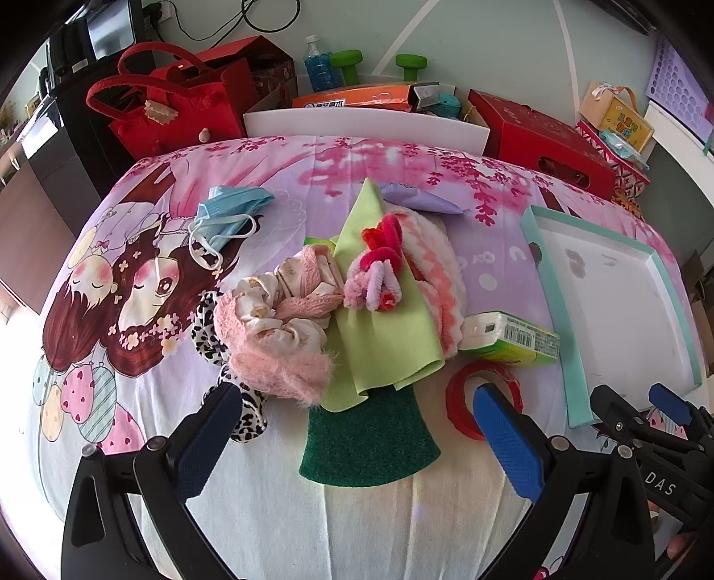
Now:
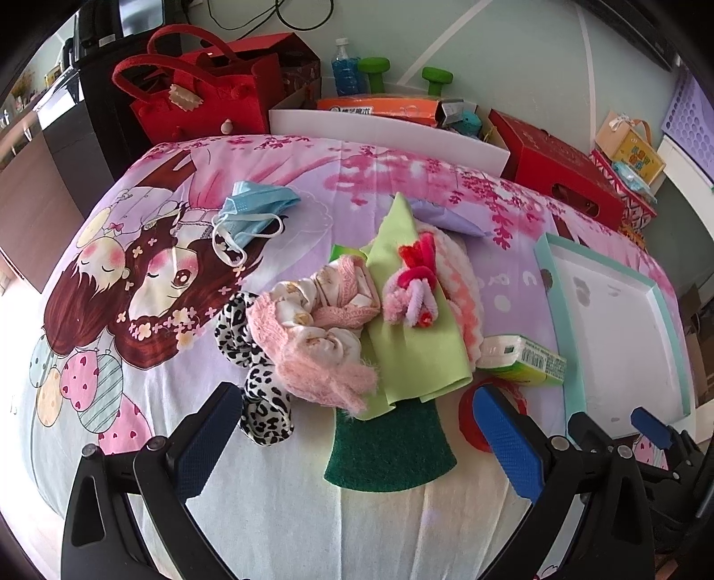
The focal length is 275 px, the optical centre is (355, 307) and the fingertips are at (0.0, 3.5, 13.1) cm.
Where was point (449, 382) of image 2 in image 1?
[420, 366]
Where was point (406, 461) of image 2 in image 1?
[384, 455]
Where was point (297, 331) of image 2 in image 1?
[253, 323]
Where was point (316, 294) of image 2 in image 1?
[278, 286]
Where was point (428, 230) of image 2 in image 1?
[399, 213]
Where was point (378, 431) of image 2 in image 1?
[351, 423]
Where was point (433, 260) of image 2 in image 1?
[398, 240]
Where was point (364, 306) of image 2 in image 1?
[326, 294]
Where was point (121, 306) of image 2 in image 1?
[111, 319]
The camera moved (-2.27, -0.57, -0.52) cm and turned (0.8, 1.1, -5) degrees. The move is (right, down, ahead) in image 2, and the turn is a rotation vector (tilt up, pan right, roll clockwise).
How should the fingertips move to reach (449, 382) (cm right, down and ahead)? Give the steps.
Match in image 1: (420, 366)
Lens distortion: too large to triangulate
Depth ≈ 13.1 cm
Right of the camera ≈ 4.8 cm
Down from the camera ≈ 3.9 cm
From the fingertips = (right, down, depth) - fingertips = (4.8, 3.9, 13.1) - (0.0, 3.5, 13.1) = (4.8, 0.4, 0.0) cm
Would closing now pinch that exact spot? maybe
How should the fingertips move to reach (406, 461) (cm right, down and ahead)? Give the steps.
Match in image 1: (384, 455)
Lens distortion: too large to triangulate
Depth ≈ 13.2 cm
Right of the camera ≈ 2.8 cm
Down from the camera ≈ 8.5 cm
From the fingertips = (right, down, depth) - fingertips = (2.8, 8.5, 13.2) - (0.0, 3.5, 13.1) = (2.8, 5.0, 0.1) cm
Would closing now pinch that exact spot? no
